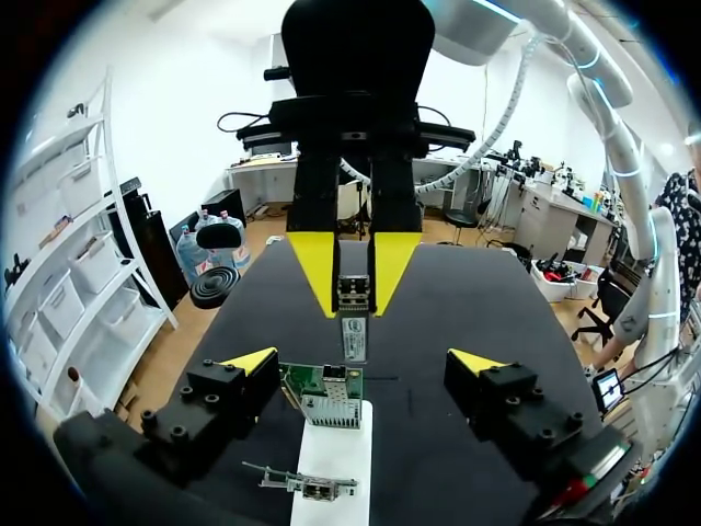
Please give distance of the surface at x=356, y=459 from the surface at x=428, y=300. Use inches. Roughly is fine. Answer: 12 inches
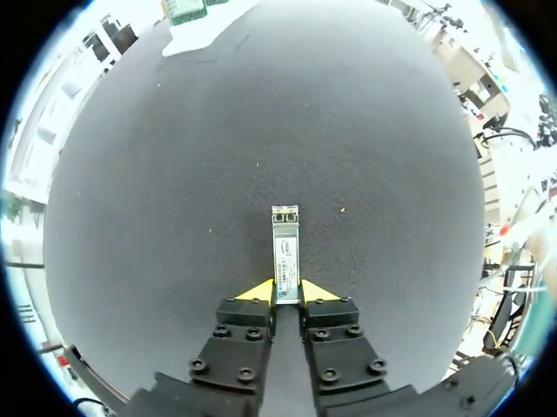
Please give distance of the optical module at x=285, y=248 from the surface at x=379, y=196. Use inches. Roughly is fine. Answer: 3 inches
